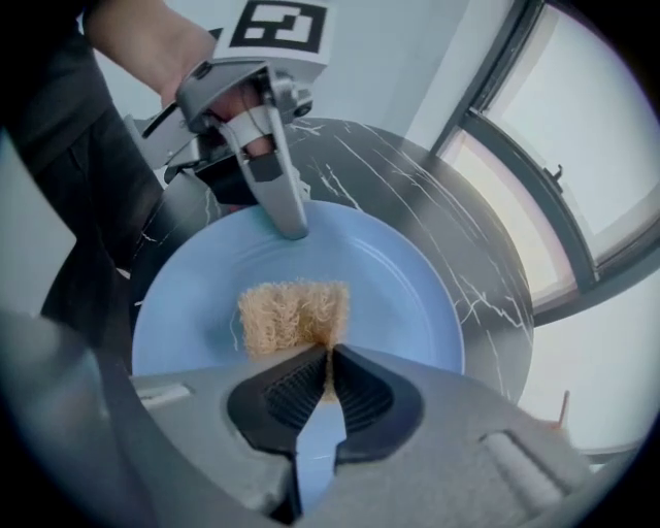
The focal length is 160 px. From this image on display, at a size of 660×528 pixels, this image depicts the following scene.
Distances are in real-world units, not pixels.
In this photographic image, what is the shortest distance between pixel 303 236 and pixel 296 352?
9.5 centimetres

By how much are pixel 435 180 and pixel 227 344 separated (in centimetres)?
45.7

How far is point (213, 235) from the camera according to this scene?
10.7 centimetres

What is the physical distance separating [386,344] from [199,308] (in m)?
0.15

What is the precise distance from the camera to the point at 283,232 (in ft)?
0.42

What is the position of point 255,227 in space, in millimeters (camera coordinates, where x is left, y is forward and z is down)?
(66, 125, -32)

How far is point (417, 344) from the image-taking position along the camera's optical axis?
0.12 metres

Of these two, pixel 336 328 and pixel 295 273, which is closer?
pixel 336 328

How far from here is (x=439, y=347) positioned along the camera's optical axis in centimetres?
11.4

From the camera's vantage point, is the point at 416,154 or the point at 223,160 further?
the point at 416,154

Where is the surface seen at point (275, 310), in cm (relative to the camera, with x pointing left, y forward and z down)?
(4.1, 10.9, 3.5)

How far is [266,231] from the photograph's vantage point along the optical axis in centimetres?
13.1

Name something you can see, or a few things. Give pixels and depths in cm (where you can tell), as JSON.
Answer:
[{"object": "sponge", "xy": [292, 316], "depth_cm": 10.9}, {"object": "window", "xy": [557, 186]}, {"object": "plate", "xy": [403, 278], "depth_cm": 13.9}]

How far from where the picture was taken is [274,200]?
98mm

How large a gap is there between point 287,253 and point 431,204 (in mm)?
261

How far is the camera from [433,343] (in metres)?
0.12

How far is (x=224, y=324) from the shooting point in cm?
10.4

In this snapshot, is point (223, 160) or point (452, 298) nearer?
point (223, 160)
